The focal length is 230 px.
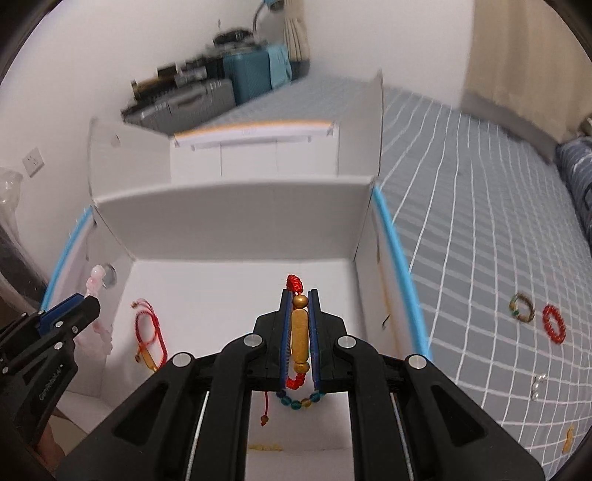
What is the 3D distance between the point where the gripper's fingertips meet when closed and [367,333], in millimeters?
123

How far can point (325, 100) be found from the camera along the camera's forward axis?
2.612 feet

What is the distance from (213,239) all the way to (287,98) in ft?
2.683

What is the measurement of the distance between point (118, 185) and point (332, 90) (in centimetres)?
95.1

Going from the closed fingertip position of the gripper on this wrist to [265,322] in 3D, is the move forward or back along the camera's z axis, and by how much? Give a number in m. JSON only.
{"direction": "back", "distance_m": 0.040}

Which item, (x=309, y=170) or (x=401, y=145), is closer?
(x=309, y=170)

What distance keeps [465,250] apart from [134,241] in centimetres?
49.0

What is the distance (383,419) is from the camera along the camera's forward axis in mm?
40

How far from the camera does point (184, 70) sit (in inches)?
26.65

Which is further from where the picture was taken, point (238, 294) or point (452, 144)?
point (452, 144)

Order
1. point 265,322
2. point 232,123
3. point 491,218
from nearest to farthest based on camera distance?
point 265,322 < point 491,218 < point 232,123

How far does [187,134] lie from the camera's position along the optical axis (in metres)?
0.389

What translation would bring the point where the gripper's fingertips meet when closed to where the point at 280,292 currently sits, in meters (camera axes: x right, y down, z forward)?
(-0.026, 0.022, 0.127)

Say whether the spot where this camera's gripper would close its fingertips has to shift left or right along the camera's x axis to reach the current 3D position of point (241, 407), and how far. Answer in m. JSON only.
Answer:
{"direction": "left", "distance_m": 0.017}

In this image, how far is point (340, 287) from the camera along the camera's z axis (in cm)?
25.9

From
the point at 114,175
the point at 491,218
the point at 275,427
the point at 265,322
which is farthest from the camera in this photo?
the point at 491,218

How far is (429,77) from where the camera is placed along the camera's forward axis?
0.735 metres

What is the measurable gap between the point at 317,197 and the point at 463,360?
0.803 feet

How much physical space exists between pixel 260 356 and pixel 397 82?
4.008ft

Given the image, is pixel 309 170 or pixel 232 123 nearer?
pixel 309 170

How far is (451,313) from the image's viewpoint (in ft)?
0.741

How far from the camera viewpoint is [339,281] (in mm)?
264

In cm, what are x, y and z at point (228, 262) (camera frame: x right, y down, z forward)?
(-9.5, 2.7, 28.2)

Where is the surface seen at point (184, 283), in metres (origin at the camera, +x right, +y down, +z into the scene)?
(-0.151, 0.054, 0.261)

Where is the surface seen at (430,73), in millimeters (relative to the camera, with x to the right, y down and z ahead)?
(598, -776, 716)

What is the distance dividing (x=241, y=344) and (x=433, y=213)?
0.392 m

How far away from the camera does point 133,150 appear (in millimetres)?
270
